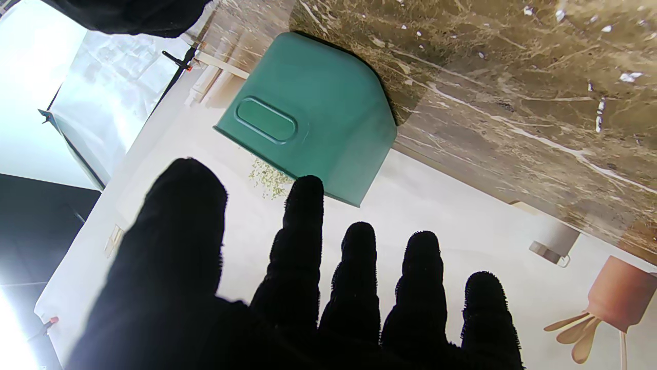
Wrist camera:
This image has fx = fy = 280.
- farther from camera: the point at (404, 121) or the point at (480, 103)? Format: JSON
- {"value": "point at (404, 121)"}
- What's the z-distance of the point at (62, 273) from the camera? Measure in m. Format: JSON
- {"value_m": 1.095}
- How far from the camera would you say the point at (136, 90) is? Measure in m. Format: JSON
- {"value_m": 1.625}
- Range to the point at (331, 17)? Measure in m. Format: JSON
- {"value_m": 0.255}
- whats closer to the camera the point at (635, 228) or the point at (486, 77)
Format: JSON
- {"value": "point at (486, 77)"}
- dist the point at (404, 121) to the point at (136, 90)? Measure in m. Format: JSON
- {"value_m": 1.808}
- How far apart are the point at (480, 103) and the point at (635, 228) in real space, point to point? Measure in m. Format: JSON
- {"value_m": 0.241}
